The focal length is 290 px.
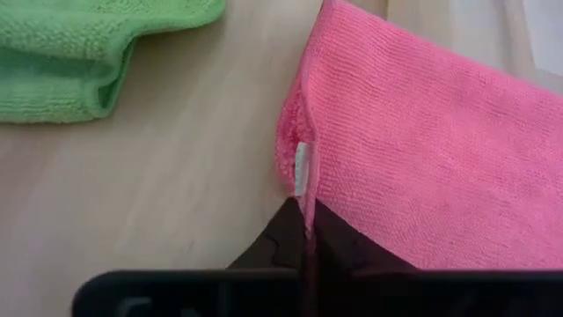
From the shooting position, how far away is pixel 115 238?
90 mm

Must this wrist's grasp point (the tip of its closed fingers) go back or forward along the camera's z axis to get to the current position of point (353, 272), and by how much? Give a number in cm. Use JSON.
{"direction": "back", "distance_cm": 5.2}

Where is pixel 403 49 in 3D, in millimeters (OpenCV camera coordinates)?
(55, -49, 127)

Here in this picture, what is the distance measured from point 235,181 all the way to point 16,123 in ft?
0.257

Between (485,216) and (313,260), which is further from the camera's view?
(485,216)

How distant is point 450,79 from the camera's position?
0.129 meters

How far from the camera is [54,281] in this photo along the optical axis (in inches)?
3.29

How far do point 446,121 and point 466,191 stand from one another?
3.1 centimetres

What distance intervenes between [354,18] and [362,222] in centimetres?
8.6

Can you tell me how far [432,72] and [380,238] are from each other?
78mm

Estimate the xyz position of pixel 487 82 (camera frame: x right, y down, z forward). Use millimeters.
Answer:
(96, -36, 131)

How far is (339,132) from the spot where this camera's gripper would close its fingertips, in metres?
0.033

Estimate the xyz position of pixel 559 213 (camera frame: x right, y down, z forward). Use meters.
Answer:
(0.121, 0.023, 0.123)

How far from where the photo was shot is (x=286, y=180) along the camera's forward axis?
0.347 ft

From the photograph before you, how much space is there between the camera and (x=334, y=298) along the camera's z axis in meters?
0.068

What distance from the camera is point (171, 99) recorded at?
0.365 feet

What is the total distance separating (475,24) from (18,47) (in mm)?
207

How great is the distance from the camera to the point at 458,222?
0.115m

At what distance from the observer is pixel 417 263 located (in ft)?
0.355

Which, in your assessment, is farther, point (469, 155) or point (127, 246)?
point (469, 155)

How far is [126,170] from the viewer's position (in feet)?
0.323

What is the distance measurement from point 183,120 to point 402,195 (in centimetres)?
9.1

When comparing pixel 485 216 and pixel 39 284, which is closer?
pixel 39 284

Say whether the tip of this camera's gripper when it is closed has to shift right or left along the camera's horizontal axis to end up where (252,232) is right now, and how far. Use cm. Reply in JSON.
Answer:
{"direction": "left", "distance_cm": 2.0}

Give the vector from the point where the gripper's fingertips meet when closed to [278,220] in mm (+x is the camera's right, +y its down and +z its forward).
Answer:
(-11, -1, -25)
